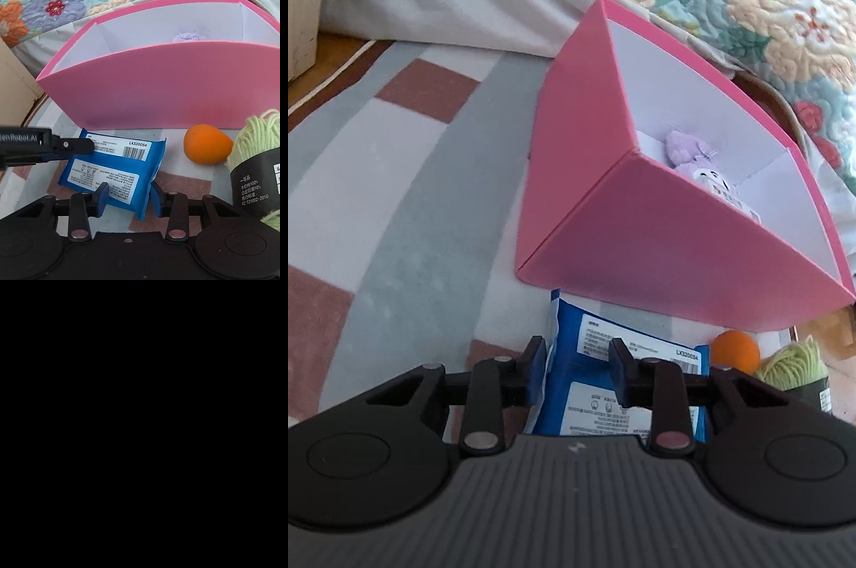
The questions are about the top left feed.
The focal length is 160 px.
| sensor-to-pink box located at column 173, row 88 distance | 14.1 centimeters |
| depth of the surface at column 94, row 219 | 16.4 centimeters |
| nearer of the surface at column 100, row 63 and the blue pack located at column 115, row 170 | the surface at column 100, row 63 |
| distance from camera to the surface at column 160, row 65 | 12.2 centimeters |
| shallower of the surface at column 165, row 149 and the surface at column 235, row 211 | the surface at column 235, row 211 |
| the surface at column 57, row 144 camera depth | 13.3 centimeters |
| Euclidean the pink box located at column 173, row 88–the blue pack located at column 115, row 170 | 9.7 centimeters |
